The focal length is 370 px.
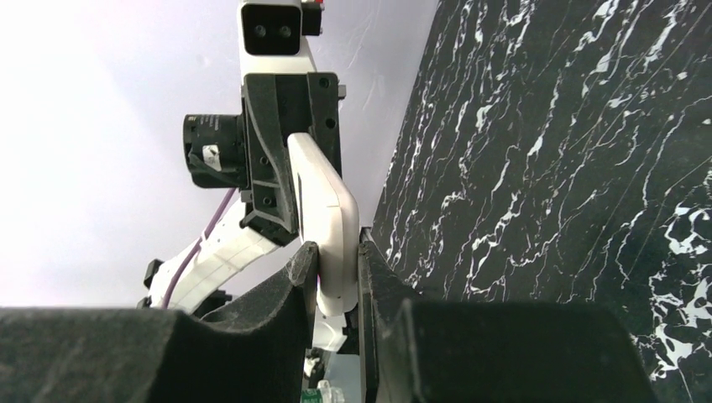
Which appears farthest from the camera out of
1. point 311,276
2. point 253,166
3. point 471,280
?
point 471,280

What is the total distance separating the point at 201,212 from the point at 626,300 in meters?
0.748

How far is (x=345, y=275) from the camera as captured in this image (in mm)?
139

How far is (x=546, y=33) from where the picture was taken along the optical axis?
1.497 feet

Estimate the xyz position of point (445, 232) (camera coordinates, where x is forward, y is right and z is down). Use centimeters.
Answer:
(61.1, 14.9, 4.5)

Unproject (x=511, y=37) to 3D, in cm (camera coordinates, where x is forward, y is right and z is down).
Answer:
(51.2, 22.0, -23.8)

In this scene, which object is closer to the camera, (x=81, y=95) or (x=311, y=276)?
(x=311, y=276)

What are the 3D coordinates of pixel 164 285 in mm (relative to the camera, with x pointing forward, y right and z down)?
(442, -235, 98)

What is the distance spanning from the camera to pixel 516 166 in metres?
0.479

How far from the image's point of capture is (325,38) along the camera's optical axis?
27.70 inches

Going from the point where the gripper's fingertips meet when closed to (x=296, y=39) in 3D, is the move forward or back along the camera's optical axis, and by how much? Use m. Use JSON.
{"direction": "forward", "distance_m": 0.119}

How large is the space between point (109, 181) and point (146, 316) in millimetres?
827

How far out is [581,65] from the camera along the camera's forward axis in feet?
1.327

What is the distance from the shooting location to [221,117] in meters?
0.335

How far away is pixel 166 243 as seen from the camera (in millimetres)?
802

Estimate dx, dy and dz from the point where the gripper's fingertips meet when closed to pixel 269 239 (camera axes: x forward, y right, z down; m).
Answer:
(0.250, -0.087, 0.020)

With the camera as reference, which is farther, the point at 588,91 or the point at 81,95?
the point at 81,95

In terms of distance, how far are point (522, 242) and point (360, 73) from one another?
47.9 cm

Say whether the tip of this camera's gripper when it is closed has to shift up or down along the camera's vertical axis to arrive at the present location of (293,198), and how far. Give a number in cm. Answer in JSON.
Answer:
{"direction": "up", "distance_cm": 2.2}

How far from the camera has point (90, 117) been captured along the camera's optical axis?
65.5 cm

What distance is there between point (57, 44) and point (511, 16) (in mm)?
723

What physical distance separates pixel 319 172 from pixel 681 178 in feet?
1.064

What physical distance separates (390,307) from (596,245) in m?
0.372

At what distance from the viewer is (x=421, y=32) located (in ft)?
2.446

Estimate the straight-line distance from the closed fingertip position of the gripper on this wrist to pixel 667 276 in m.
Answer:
0.317

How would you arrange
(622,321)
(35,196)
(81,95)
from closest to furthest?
(622,321) < (81,95) < (35,196)

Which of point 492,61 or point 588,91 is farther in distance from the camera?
point 492,61
